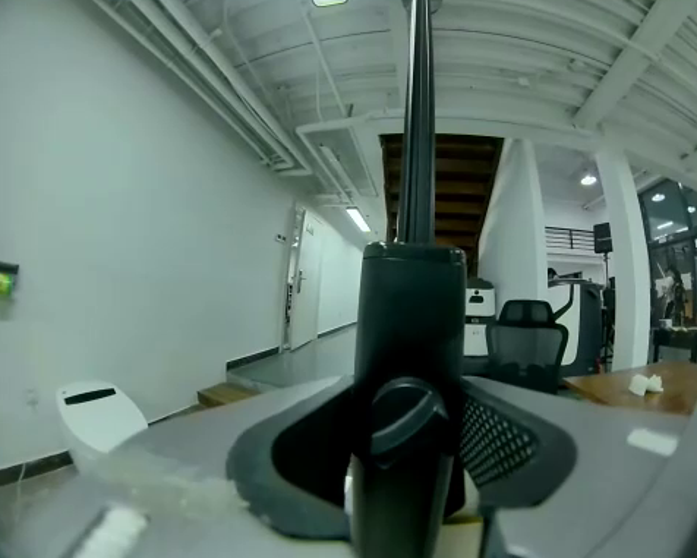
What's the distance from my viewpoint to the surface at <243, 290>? Roughly 231 centimeters from the viewpoint.
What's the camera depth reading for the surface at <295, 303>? Maybe 324 centimeters.
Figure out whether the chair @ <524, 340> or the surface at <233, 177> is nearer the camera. The chair @ <524, 340> is closer.
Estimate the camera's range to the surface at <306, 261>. I'd estimate 350 centimeters.
